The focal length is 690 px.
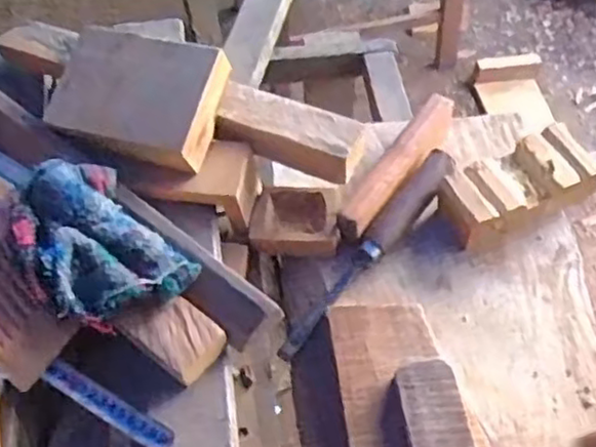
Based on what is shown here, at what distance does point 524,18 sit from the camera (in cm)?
193.0

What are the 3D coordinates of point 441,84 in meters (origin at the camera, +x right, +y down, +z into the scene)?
(0.358, -0.347, 1.735)

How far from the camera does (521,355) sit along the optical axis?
2.035 feet

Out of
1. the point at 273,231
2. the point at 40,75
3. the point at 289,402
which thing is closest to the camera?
the point at 289,402

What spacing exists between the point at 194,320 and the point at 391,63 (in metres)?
0.462

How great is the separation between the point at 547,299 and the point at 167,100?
1.302 ft

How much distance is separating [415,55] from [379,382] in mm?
1395

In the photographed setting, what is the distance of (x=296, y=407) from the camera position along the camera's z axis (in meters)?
0.605

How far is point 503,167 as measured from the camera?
70.5 centimetres

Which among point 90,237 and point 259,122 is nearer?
point 90,237

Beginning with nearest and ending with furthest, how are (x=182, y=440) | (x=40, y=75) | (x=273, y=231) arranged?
(x=182, y=440)
(x=273, y=231)
(x=40, y=75)

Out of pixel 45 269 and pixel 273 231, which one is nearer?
pixel 45 269

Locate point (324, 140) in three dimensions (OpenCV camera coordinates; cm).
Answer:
(2.4, -7.6, 63.8)

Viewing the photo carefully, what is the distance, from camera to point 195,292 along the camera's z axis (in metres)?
0.559

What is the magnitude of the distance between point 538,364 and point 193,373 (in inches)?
11.87

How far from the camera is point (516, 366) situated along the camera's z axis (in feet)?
2.015

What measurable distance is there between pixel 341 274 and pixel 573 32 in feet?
4.894

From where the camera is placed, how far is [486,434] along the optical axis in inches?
22.61

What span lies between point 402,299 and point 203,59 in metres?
0.287

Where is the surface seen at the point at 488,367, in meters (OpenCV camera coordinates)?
(0.167, 0.127, 0.612)

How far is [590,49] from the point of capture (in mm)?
1813

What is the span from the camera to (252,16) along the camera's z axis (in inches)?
34.56
